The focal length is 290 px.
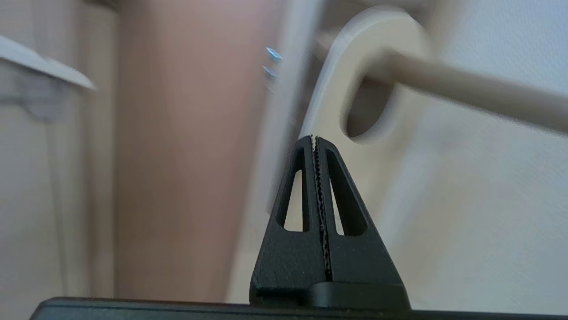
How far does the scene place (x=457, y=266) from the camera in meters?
0.19

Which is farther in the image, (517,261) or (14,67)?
(14,67)

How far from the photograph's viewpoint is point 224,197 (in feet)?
1.11

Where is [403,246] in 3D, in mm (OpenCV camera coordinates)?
(87, 62, 207)

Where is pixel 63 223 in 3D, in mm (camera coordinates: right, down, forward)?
(-322, 91, 414)

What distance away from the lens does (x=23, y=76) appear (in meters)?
0.30

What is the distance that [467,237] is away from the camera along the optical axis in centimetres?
18.1

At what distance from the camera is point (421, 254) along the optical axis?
0.657ft

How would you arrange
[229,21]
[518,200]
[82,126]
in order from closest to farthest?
[518,200]
[229,21]
[82,126]

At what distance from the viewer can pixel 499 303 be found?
181 millimetres

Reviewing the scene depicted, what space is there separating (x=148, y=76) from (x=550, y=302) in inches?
16.52

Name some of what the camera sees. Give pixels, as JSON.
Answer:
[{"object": "sign", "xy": [328, 110]}, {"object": "door handle", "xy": [465, 91]}]

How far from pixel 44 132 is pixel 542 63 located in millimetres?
472

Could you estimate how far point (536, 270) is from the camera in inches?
6.54

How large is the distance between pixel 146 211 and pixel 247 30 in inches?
12.44

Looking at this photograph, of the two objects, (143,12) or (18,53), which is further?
(143,12)

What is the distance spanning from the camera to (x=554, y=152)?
0.15 meters

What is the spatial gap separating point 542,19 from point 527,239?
0.390ft
